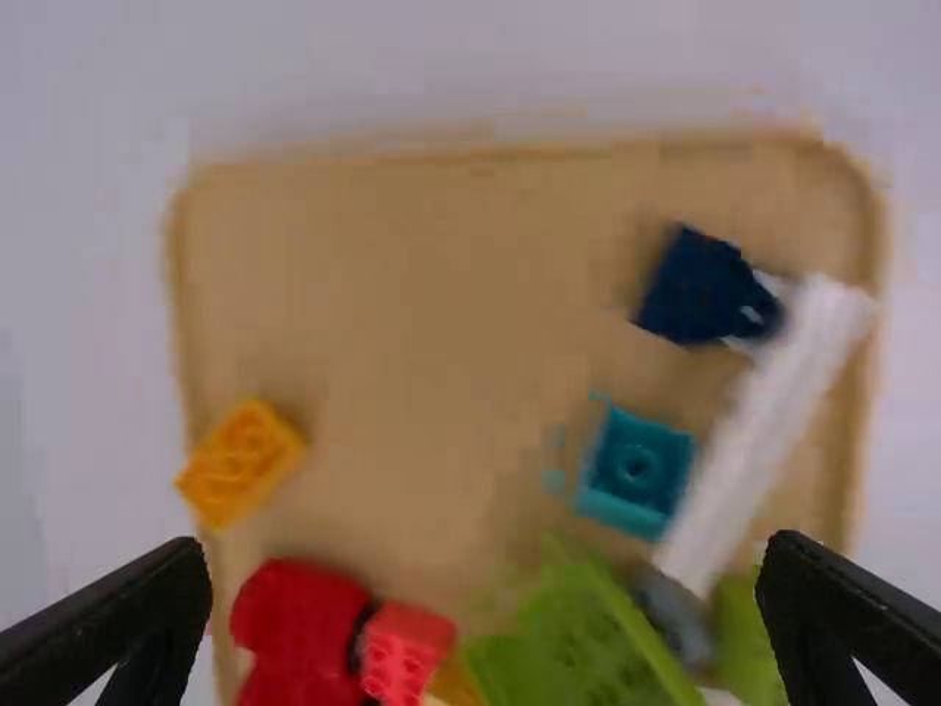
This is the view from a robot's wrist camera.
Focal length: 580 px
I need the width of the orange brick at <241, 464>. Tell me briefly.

3.8cm wide.

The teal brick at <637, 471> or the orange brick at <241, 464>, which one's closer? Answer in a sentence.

The teal brick is closer.

